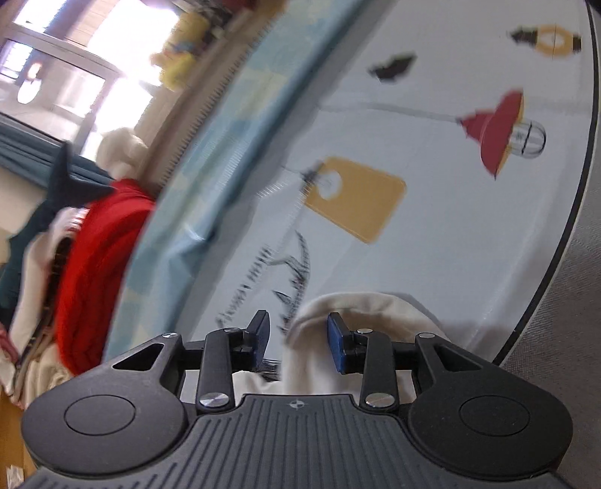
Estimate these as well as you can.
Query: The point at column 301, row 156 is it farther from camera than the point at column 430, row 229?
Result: Yes.
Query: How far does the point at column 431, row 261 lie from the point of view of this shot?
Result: 17.0 cm.
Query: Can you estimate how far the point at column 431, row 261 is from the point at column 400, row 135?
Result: 12.1 cm.
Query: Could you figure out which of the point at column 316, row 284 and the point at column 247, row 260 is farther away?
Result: The point at column 247, row 260.
